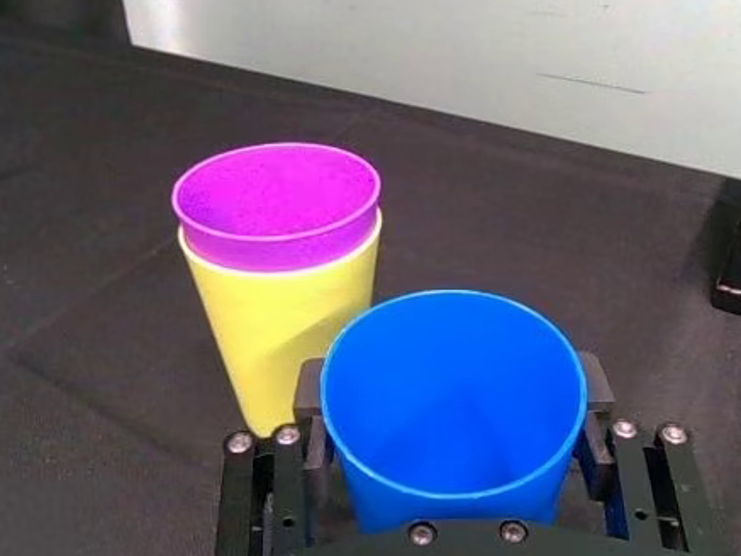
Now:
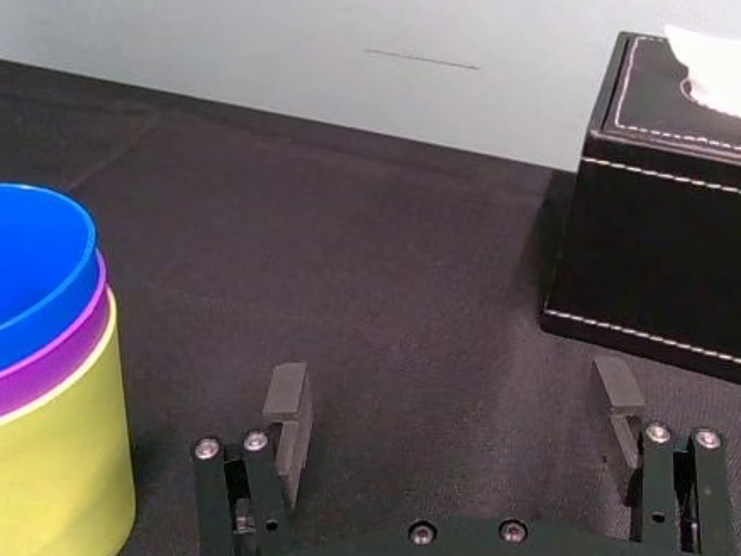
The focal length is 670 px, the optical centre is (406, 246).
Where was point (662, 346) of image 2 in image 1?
out of view
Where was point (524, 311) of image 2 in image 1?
[696, 289]
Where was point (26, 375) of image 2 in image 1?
[335, 237]
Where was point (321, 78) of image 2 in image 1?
[490, 99]
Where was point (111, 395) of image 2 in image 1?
[370, 281]
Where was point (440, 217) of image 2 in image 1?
[613, 208]
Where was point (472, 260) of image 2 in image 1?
[644, 245]
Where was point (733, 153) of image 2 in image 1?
out of view
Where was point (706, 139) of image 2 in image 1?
out of view
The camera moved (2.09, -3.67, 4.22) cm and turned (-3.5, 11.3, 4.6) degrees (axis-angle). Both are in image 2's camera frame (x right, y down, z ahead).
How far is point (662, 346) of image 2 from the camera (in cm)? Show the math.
Match in image 1: out of view, so can't triangulate
Estimated depth ≈ 27.1 cm
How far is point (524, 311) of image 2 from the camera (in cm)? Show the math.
Match in image 1: (696, 289)
Lens distortion: small
With the camera's turn undone = (696, 289) rotated by (3.5, -11.3, -4.6) degrees = (550, 230)
Parallax in y = 230 − 311 = -81 px
Pixels from centre = 230 − 246 = -16 px
Depth = (focal length × move down − pixels from centre × move ahead) / parallax = (670 × (-3.67) − (-16) × 4.22) / (-81) = (-2458.9 − (-67.52)) / (-81) = -2391.38 / (-81) = 29.5 cm
